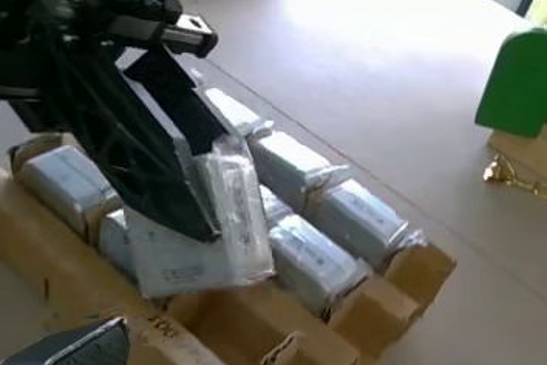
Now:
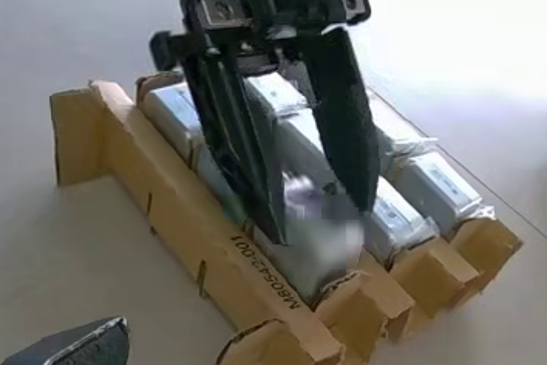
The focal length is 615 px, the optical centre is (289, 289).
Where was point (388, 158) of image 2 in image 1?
[303, 195]
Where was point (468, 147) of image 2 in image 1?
[388, 162]
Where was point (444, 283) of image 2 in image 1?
[385, 323]
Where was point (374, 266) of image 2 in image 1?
[310, 321]
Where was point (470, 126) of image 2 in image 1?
[386, 138]
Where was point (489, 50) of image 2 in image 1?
[394, 56]
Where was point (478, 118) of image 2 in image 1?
[393, 129]
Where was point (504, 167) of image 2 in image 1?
[426, 179]
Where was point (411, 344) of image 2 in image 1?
out of view
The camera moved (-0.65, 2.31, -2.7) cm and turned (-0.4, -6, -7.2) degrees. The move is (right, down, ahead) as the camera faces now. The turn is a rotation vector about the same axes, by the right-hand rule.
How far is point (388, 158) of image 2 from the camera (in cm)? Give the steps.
Match in image 1: (303, 195)
Lens distortion: small
Without the rotation = (303, 195) rotated by (0.4, 6, 7.2) degrees = (380, 196)
Disparity in y = 196 - 158 = 38 px
Pixels from centre = 196 - 289 = -93 px
Depth = (focal length · move down - pixels from centre · move ahead) / disparity = (615 · 2.31 - (-93) · (-2.7)) / 38 = (1420.65 - 251.1) / 38 = 1169.55 / 38 = 30.8 cm
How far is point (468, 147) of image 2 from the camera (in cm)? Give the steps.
Match in image 1: (388, 162)
Lens distortion: small
Without the rotation = (388, 162) rotated by (0.4, 6, 7.2) degrees = (471, 172)
Disparity in y = 172 - 147 = 25 px
Pixels from centre = 172 - 289 = -117 px
Depth = (focal length · move down - pixels from centre · move ahead) / disparity = (615 · 2.31 - (-117) · (-2.7)) / 25 = (1420.65 - 315.9) / 25 = 1104.75 / 25 = 44.2 cm
